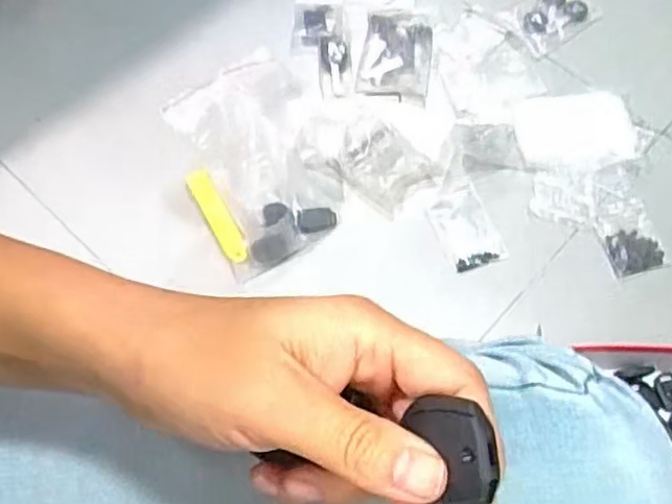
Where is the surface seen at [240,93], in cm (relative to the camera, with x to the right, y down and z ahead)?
(-9.3, -15.6, 63.7)

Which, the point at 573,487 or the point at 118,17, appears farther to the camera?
the point at 118,17

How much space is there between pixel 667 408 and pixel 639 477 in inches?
18.74

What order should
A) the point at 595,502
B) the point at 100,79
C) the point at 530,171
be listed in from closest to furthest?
the point at 595,502, the point at 530,171, the point at 100,79

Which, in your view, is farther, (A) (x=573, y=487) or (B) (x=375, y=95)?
(B) (x=375, y=95)

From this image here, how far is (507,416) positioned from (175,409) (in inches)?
5.33

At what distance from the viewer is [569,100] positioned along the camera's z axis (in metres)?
0.802

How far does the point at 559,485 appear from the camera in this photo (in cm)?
23.0

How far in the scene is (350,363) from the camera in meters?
0.183

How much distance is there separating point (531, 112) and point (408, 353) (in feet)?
2.233

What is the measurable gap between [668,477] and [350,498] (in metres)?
0.133

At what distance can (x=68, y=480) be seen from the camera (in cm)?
26.3

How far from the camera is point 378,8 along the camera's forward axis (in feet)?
2.877

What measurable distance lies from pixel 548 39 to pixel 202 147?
0.502 metres

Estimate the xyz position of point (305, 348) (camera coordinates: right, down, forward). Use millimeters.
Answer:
(-8, 27, 180)

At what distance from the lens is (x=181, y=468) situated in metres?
0.258

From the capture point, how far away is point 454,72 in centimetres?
82.2

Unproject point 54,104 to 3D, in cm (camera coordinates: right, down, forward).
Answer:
(-36.9, -19.4, 86.3)

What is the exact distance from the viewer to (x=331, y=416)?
0.569 ft

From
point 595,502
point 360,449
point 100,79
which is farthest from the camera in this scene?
point 100,79

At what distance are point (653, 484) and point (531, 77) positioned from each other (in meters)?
0.677

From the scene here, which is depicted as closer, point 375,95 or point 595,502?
point 595,502

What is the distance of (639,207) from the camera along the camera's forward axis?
74.1 centimetres
